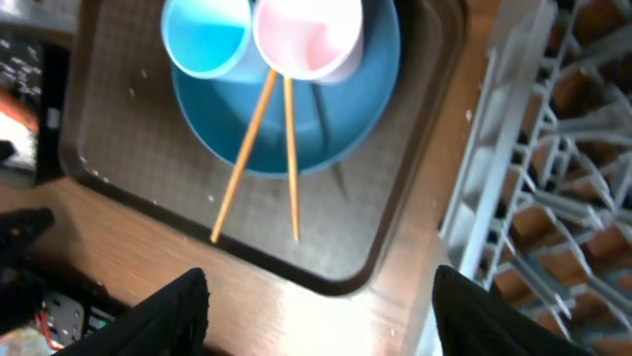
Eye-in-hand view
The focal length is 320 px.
Seen from the wrist camera, if a straight sideways move brings the gripper against the light-blue cup, which side of the light-blue cup, right or left, gets touched? Format: JSON Answer: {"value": "right"}
If a perception system reported the light-blue cup's side relative to the gripper in the camera view with left and right swapped by a bug, which side would it report, right or left? Format: JSON Answer: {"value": "right"}
